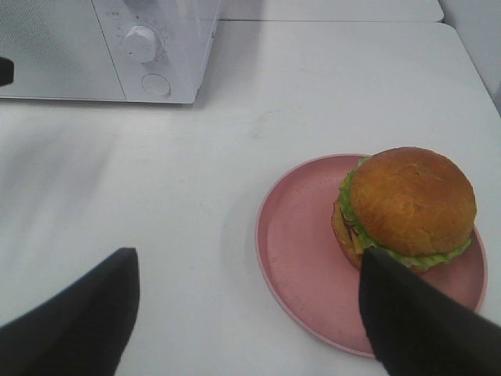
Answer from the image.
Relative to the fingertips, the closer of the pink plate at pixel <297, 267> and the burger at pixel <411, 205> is the burger.
